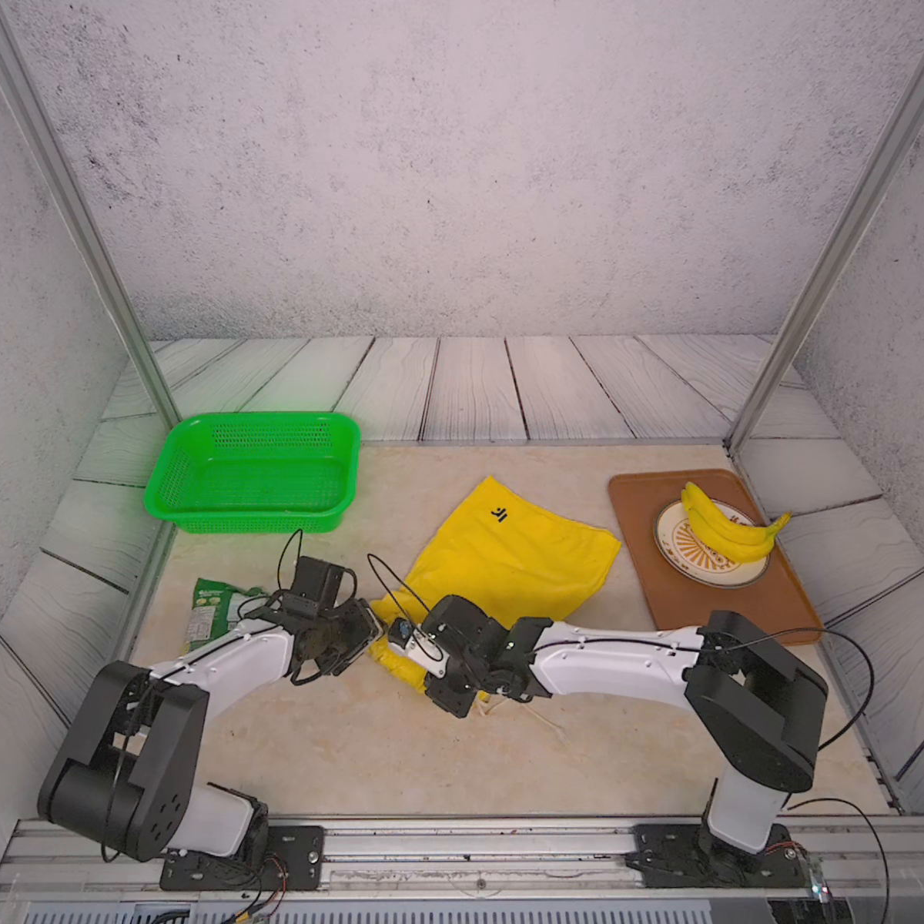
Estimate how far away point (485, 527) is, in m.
1.067
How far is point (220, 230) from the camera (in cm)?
92.9
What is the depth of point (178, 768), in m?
0.446
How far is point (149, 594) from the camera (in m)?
1.026
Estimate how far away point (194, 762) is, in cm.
47.0
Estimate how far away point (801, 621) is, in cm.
97.4
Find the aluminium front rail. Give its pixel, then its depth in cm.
(845, 860), 75.4 cm
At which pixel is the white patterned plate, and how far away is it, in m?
(677, 541), 1.058 m
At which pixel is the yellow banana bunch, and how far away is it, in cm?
(753, 544), 100.6 cm
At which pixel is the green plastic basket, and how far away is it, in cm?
(211, 473), 118.0 cm
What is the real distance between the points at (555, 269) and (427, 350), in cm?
26.9
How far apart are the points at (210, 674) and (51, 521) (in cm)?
48.8
